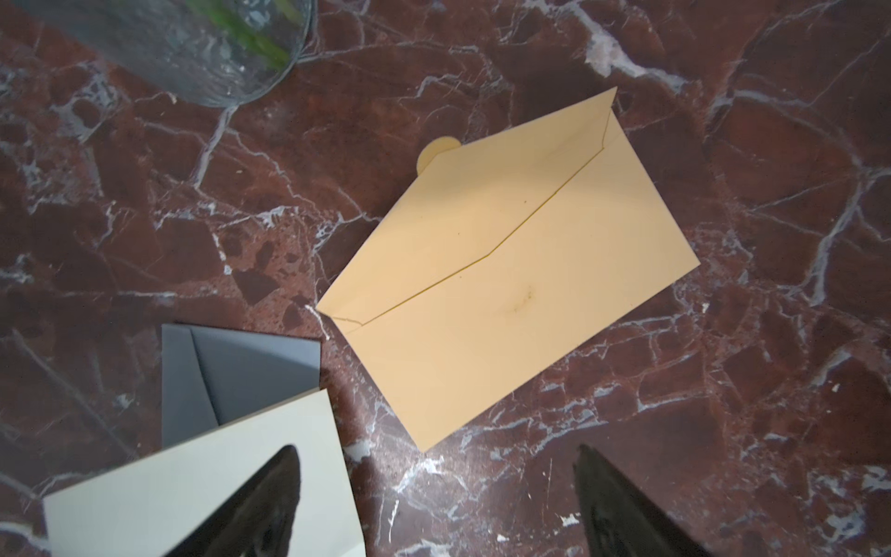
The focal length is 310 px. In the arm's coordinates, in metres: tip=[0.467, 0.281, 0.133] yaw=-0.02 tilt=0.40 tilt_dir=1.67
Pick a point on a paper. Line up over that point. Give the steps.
Paper: at (131, 511)
Where the gripper would land: (446, 346)
Gap right in the image ≈ -0.176 m
Gap up in the image ≈ -0.079 m
Image right, in the arm's axes = (cos(yaw), sin(yaw)) = (cos(-0.02), sin(-0.02)) = (1.000, -0.020)
Image up, in the arm's axes = (-sin(yaw), cos(yaw)) = (0.020, 1.000)
Move = gap right * image right + gap up * image up = -0.176 * (1.000, -0.020) + (-0.079) * (0.020, 1.000) = (-0.178, -0.075) m
New position = tip + move = (0.467, 0.281) + (-0.178, -0.075) = (0.289, 0.206) m
Length of the move = sqrt((-0.178)^2 + (-0.075)^2) = 0.193 m
Lined up to begin with (within 0.02 m)? 0.193 >= 0.02, so no
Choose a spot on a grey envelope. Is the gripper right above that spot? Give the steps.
Grey envelope: at (230, 374)
Where the gripper would land: (446, 346)
Gap right in the image ≈ -0.153 m
Gap up in the image ≈ -0.021 m
Image right, in the arm's axes = (cos(yaw), sin(yaw)) = (cos(-0.02), sin(-0.02)) = (1.000, -0.020)
Image up, in the arm's axes = (-sin(yaw), cos(yaw)) = (0.020, 1.000)
Move = gap right * image right + gap up * image up = -0.153 * (1.000, -0.020) + (-0.021) * (0.020, 1.000) = (-0.153, -0.018) m
New position = tip + move = (0.467, 0.281) + (-0.153, -0.018) = (0.314, 0.263) m
Length of the move = sqrt((-0.153)^2 + (-0.018)^2) = 0.154 m
Lined up (within 0.02 m)? 0.154 >= 0.02, so no
